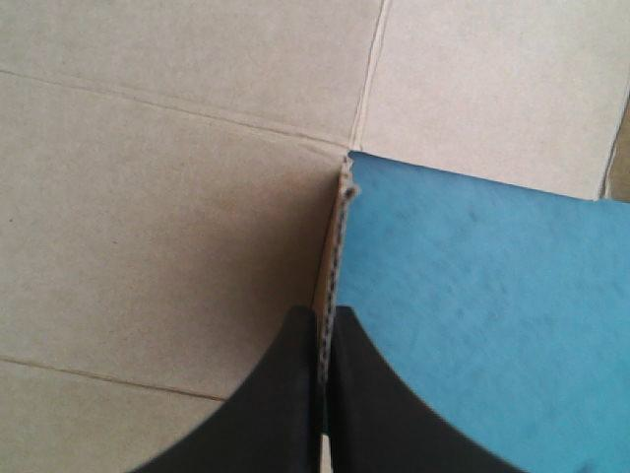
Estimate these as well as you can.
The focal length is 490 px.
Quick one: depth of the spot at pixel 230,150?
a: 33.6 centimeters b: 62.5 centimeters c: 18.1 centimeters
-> c
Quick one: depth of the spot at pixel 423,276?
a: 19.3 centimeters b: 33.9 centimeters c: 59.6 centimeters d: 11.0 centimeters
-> a
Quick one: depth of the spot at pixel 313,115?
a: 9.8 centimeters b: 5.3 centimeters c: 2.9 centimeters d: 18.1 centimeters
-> d
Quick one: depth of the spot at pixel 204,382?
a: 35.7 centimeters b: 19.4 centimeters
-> b
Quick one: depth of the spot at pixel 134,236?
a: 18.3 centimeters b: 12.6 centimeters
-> a
